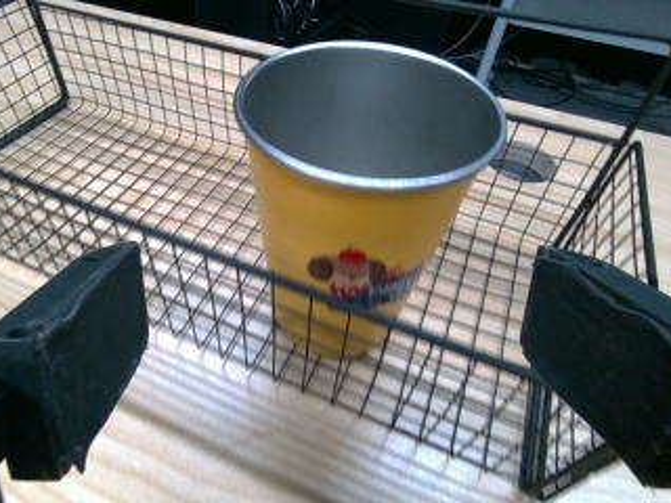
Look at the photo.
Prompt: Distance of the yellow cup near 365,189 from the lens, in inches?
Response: The camera is 4.7 in from the yellow cup near 365,189.

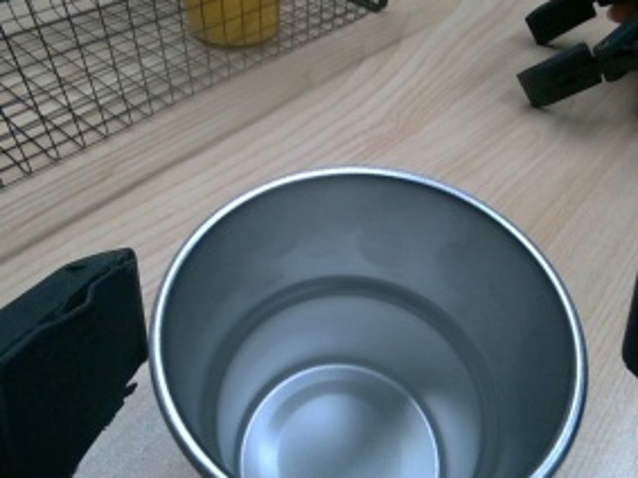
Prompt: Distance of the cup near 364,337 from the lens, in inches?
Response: The camera is 6.2 in from the cup near 364,337.

